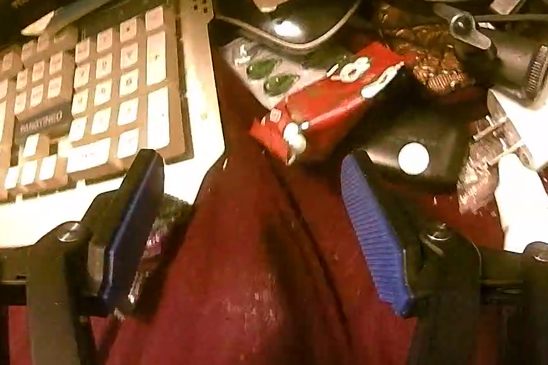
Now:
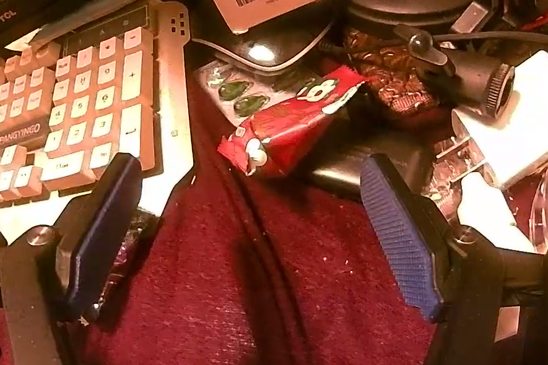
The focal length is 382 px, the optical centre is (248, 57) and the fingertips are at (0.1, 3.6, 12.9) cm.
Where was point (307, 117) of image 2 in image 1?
[345, 100]
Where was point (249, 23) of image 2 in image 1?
[277, 1]
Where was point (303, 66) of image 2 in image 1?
[333, 43]
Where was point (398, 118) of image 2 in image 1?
[434, 97]
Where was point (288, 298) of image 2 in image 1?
[327, 283]
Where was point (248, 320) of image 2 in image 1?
[287, 306]
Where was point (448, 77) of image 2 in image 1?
[489, 59]
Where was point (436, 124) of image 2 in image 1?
[472, 103]
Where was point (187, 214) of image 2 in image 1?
[221, 200]
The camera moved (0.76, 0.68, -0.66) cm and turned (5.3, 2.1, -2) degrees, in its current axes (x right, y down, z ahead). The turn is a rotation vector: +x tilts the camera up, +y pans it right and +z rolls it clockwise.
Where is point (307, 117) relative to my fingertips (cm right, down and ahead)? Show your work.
Match in image 1: (345, 100)
Lens distortion: too large to triangulate
Depth by eye ≈ 14.1 cm
Right of the camera = (x - centre x) * depth / focal length = (307 - 248) * 14.1 / 382 = 2.2 cm
Down from the camera = (y - centre y) * depth / focal length = (117 - 57) * 14.1 / 382 = 2.2 cm
Offset = (right, down, depth) - fingertips = (2.2, 2.2, 14.1) - (0.1, 3.6, 12.9) = (2.1, -1.4, 1.2) cm
Is that point where the fingertips would close? maybe
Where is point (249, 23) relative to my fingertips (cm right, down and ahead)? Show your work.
Match in image 1: (277, 1)
Lens distortion: small
Without the rotation = (277, 1) rotated by (-5.3, -2.1, 2) degrees = (264, 38)
Shift in x = 264 - 249 = 15 px
Pixels from centre = 264 - 248 = 16 px
Depth = (focal length * move right - pixels from centre * move ahead) / shift = (382 * 0.76 - 16 * (-0.66)) / 15 = (290.32 - (-10.56)) / 15 = 300.88 / 15 = 20.1 cm
Right of the camera = (x - centre x) * depth / focal length = (249 - 248) * 20.1 / 382 = 0.1 cm
Down from the camera = (y - centre y) * depth / focal length = (23 - 57) * 20.1 / 382 = -1.8 cm
Offset = (right, down, depth) - fingertips = (0.1, -1.8, 20.1) - (0.1, 3.6, 12.9) = (0.0, -5.4, 7.2) cm
Is that point where the fingertips would close? no
